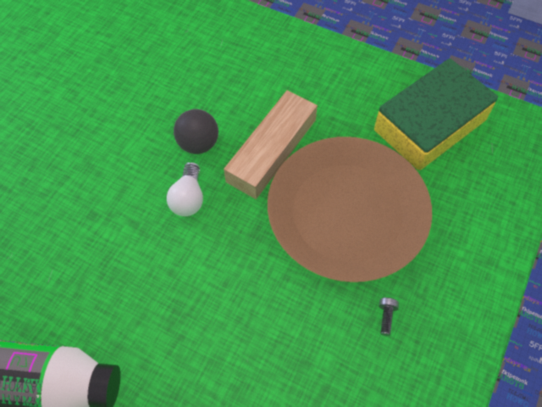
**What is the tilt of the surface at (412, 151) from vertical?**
0°

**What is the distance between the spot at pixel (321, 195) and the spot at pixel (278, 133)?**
66 millimeters

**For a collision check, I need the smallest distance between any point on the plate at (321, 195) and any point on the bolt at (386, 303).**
15 millimeters

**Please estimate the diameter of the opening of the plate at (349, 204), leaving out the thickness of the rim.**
134 millimeters

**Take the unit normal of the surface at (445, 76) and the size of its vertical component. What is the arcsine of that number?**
90°

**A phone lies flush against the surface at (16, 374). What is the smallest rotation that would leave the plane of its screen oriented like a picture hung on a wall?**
85°

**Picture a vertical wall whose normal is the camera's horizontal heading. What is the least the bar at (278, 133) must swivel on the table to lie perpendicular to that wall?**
34°

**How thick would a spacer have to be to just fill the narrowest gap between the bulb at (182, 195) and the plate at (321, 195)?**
54 millimeters

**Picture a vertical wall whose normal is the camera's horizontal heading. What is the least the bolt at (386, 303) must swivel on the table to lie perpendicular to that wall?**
13°

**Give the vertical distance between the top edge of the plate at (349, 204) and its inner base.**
12 millimeters

